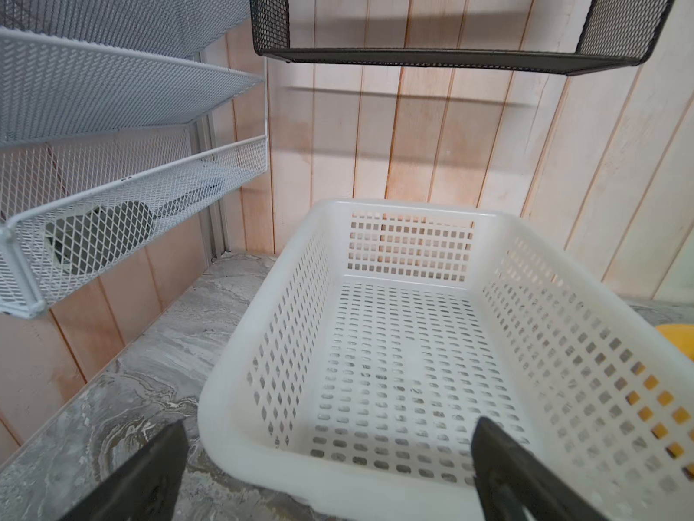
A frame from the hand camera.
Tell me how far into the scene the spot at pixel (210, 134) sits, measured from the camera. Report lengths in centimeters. Somewhere near 42.1 centimeters.
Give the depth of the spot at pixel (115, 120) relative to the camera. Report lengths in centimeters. Maybe 25.2 centimeters.
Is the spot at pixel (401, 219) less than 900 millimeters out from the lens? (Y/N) Y.
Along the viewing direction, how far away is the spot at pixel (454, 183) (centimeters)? Roughly 43.4 centimeters.
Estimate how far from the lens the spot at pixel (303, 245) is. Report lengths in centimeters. About 27.8 centimeters.
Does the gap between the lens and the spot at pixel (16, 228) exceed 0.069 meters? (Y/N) Y.
